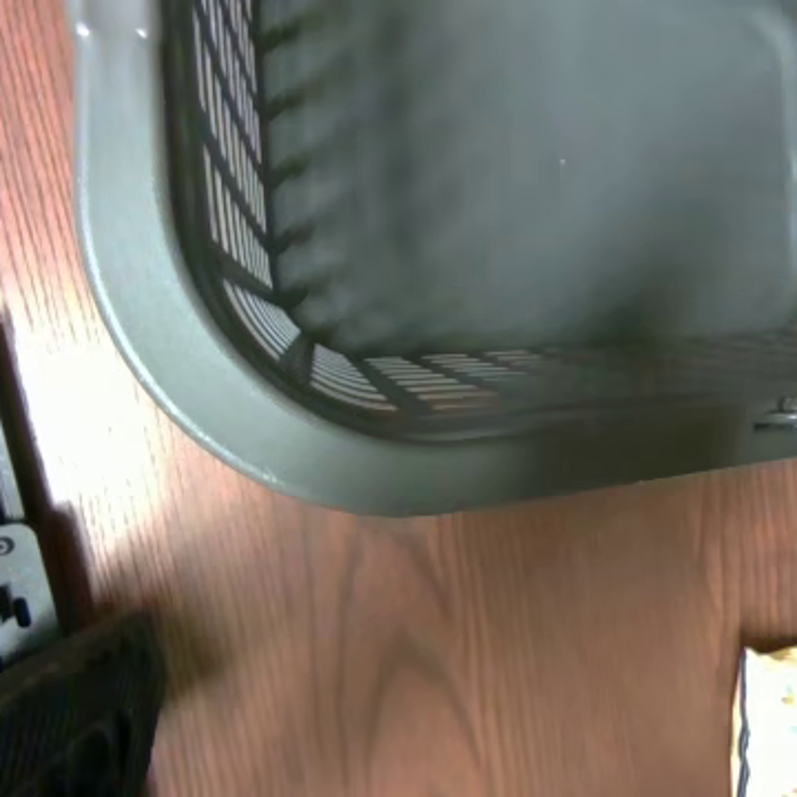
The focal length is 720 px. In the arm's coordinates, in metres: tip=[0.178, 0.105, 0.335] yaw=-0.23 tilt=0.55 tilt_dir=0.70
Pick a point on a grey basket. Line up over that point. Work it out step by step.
Grey basket: at (530, 246)
Going straight down, the gripper lands at: (380, 532)
Gap right in the picture: about 0.132 m
Gap up in the picture: about 0.118 m
Picture right, in the arm's axes = (cos(yaw), sin(yaw)) = (cos(-0.23), sin(-0.23)) = (0.974, -0.228)
Picture up, in the arm's axes = (-sin(yaw), cos(yaw)) = (0.228, 0.974)
Move = gap right * picture right + gap up * picture up = 0.132 * (0.974, -0.228) + 0.118 * (0.228, 0.974) = (0.155, 0.085) m
Target = tip + move = (0.178, 0.105) + (0.155, 0.085) = (0.333, 0.190) m
Length of the move = sqrt(0.155^2 + 0.085^2) = 0.177 m
Lined up before moving (within 0.02 m)? 0.177 >= 0.02, so no
